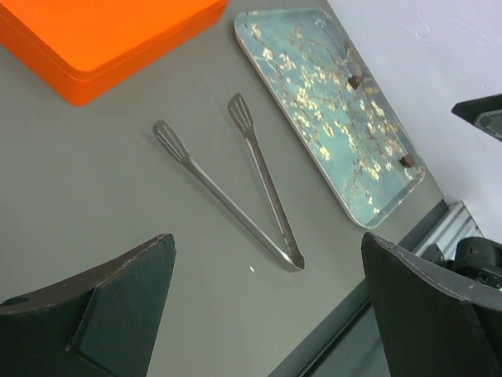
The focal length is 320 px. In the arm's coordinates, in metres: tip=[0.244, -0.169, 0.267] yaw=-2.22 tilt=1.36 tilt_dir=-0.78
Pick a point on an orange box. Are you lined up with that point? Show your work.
Orange box: pixel (83, 45)
Going straight down, the gripper lands at: (147, 306)
Gap right in the picture ≈ -0.123 m
Gap up in the picture ≈ 0.245 m
Picture right, in the arm's axes = (cos(yaw), sin(yaw)) = (cos(-2.22), sin(-2.22)) = (-0.605, -0.797)
Picture up, in the arm's axes = (-sin(yaw), cos(yaw)) = (0.797, -0.605)
Move = gap right * picture right + gap up * picture up = -0.123 * (-0.605, -0.797) + 0.245 * (0.797, -0.605) = (0.270, -0.050) m
New position = tip + move = (0.244, -0.169) + (0.270, -0.050) = (0.514, -0.219) m
Distance to move = sqrt(0.270^2 + (-0.050)^2) = 0.275 m
Lined up (within 0.02 m)? 0.275 >= 0.02, so no
